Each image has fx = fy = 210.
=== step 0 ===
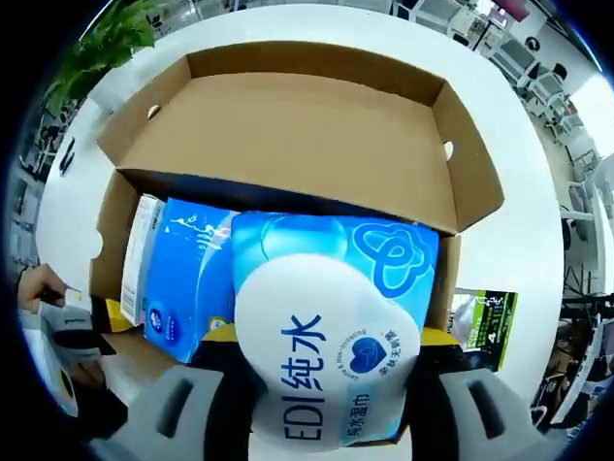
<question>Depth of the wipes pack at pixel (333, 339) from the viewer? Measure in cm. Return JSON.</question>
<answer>{"estimate_cm": 6.4}</answer>
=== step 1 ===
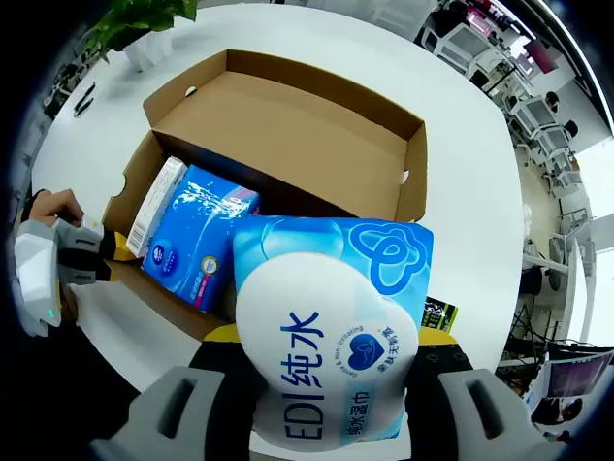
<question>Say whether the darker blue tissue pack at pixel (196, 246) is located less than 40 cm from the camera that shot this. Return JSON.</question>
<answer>{"estimate": true}</answer>
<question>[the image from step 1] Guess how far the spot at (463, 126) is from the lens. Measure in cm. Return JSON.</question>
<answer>{"estimate_cm": 34.8}</answer>
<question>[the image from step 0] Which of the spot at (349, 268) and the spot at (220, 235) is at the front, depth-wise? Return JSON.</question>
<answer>{"estimate": "spot at (349, 268)"}</answer>
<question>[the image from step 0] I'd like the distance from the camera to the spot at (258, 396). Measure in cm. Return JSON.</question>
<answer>{"estimate_cm": 6.3}</answer>
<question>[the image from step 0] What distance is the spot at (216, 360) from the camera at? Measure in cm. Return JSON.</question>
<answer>{"estimate_cm": 6.3}</answer>
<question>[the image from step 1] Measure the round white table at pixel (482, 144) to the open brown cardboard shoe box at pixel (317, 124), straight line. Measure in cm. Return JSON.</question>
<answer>{"estimate_cm": 47.5}</answer>
